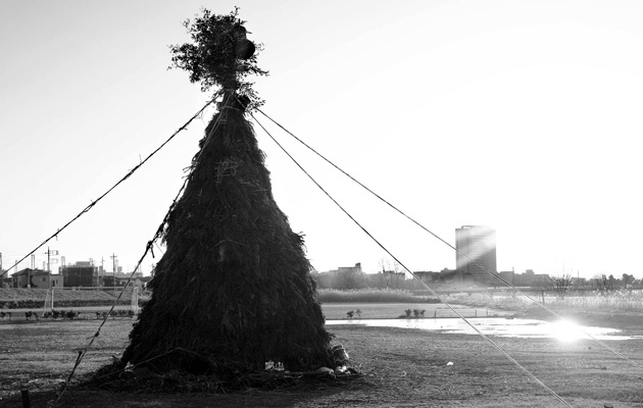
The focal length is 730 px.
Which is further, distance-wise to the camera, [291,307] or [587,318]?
[587,318]

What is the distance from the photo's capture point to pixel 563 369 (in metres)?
16.9

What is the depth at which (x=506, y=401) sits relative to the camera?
12.5 metres

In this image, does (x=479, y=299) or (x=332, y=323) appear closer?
(x=332, y=323)

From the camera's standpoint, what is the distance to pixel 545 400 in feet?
41.0

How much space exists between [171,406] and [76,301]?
66766 mm

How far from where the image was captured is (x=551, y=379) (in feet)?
49.5

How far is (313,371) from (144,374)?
322cm

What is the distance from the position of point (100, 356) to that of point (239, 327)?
27.8 feet

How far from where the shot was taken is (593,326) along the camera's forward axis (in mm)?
36375

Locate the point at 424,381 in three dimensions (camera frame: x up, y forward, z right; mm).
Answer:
(-3661, 14914, 2109)

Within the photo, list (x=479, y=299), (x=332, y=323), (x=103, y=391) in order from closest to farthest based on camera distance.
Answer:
(x=103, y=391) → (x=332, y=323) → (x=479, y=299)

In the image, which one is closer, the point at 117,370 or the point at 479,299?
the point at 117,370

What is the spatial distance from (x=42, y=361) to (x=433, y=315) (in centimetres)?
3455

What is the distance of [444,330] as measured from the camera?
3334 centimetres

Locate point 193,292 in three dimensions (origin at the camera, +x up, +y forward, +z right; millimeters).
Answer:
(-1702, 13984, -2469)

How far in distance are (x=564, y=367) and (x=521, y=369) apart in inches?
54.5

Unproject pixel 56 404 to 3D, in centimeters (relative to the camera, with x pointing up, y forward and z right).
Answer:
(-335, 1211, -442)

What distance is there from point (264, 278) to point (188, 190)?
2561 mm

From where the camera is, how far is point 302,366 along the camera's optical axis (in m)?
14.2

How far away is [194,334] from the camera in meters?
13.9

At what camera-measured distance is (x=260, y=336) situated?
556 inches

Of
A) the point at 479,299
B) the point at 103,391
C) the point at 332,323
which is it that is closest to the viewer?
the point at 103,391
